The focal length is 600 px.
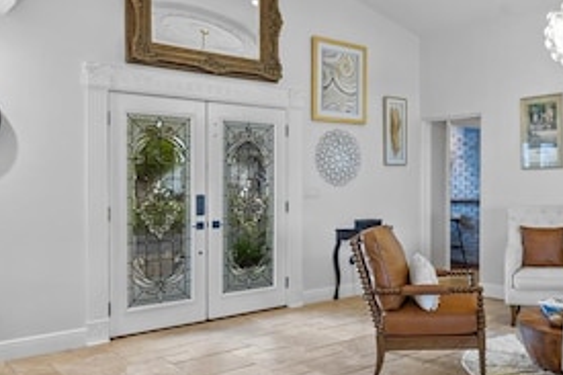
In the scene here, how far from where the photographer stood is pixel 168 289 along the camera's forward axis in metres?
5.73

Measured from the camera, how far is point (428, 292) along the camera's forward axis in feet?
12.2

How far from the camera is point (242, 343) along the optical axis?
16.7ft

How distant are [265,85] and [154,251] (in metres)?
1.90

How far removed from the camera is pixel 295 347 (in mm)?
4856

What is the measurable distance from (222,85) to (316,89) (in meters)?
1.09

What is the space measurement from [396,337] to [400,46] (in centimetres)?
432

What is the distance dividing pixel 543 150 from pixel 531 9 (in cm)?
149

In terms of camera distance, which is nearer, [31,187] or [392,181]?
[31,187]

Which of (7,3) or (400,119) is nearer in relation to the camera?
(7,3)

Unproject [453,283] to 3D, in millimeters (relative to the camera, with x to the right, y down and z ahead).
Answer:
(1181, 658, 3955)

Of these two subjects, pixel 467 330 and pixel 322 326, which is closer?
pixel 467 330

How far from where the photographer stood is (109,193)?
5.42 m

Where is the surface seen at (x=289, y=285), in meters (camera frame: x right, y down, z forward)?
(0.13, 1.02, 6.36)

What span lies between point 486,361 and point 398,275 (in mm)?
895

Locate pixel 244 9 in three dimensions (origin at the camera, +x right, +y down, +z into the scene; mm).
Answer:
(-309, -1739, 6058)

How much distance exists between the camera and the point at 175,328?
568 centimetres

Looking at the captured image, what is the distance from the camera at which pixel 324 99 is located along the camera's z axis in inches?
258

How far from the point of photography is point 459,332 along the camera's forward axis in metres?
3.72

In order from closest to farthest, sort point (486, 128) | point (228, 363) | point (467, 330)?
point (467, 330) < point (228, 363) < point (486, 128)

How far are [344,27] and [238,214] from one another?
7.87 feet

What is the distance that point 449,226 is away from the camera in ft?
24.3

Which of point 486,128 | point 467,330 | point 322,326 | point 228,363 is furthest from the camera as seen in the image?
point 486,128
